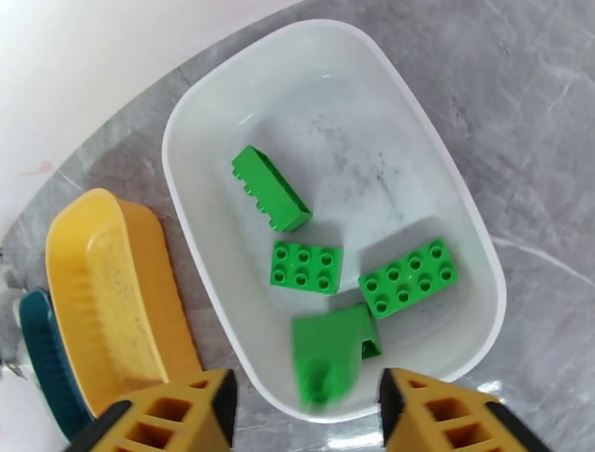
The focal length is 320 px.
Input: How far should I advance the hand so its fingertips are level with the green lego brick at pixel (x=420, y=273)?
1. 8.5 inches
2. 4.1 inches
Output: 2
Input: In which lateral direction, left or right, does the green lego brick at pixel (x=420, y=273) sit relative to the gripper?
1. left
2. right
Output: 2
Input: In camera terms, does the TCP go up or down to point at the white tray at pixel (x=312, y=94)?
1. down
2. up
Output: 2
Input: Going 3 inches along the direction the fingers point: short of the yellow tray at pixel (x=120, y=319) still?
1. Yes
2. No
Output: 1
